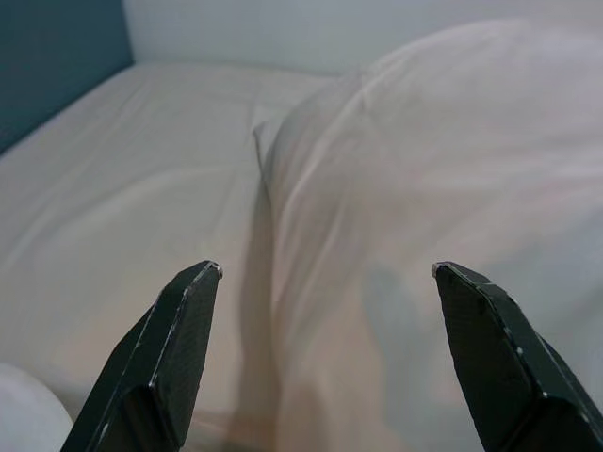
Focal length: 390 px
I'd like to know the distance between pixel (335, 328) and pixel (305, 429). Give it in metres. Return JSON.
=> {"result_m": 0.053}
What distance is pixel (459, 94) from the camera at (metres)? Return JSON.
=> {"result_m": 0.295}
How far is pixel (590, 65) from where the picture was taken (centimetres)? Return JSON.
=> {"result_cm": 27.2}
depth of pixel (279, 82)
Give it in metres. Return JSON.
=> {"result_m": 0.878}
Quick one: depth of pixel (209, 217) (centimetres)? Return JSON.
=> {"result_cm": 51.1}
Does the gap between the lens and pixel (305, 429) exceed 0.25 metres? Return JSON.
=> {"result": false}
